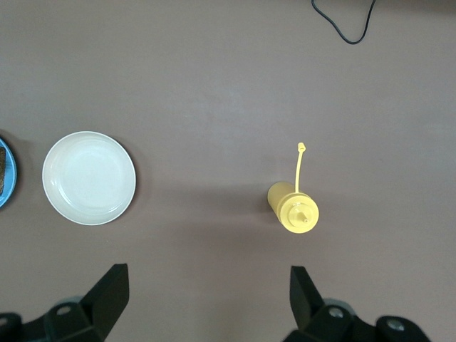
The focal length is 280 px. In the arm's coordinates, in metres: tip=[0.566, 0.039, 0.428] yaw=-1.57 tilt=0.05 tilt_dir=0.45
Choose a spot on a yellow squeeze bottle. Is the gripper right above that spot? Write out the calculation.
Yellow squeeze bottle: pixel (295, 209)
Spot straight below the gripper: (227, 186)
Offset right in the picture ≈ 0.107 m
Offset up in the picture ≈ -0.016 m
Picture right, in the arm's axes = (cos(yaw), sin(yaw)) = (cos(-1.57), sin(-1.57)) = (0.001, -1.000)
Picture up, in the arm's axes = (-sin(yaw), cos(yaw)) = (1.000, 0.001)
Move = offset right × picture right + offset up × picture up = 0.107 × (0.001, -1.000) + (-0.016) × (1.000, 0.001) = (-0.016, -0.107) m
Target = tip + move = (0.566, 0.039) + (-0.016, -0.107) = (0.550, -0.068) m
Distance to move = √((-0.016)² + (-0.107)²) = 0.108 m
Lined up (within 0.02 m)? 0.108 ≥ 0.02, so no
